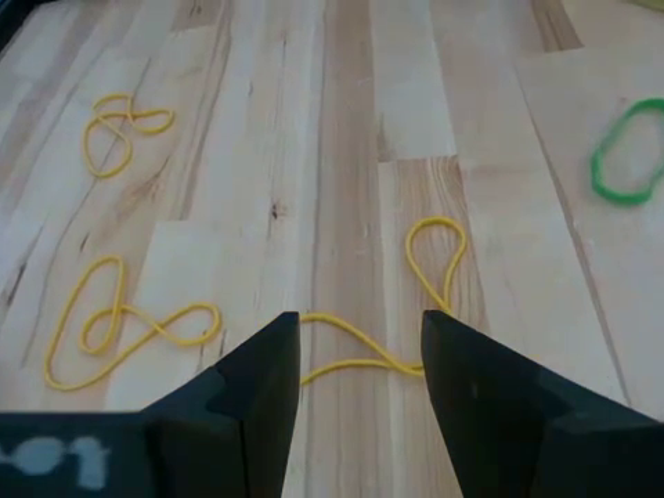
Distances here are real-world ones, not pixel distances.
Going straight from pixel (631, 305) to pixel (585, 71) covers 6.2 in.
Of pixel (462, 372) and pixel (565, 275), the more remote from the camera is pixel (565, 275).
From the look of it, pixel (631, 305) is 7.3 in from the camera.
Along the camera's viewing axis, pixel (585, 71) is 10.6 in out.
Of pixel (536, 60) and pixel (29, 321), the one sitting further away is pixel (536, 60).
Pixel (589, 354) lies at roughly 7.0 in from the camera.
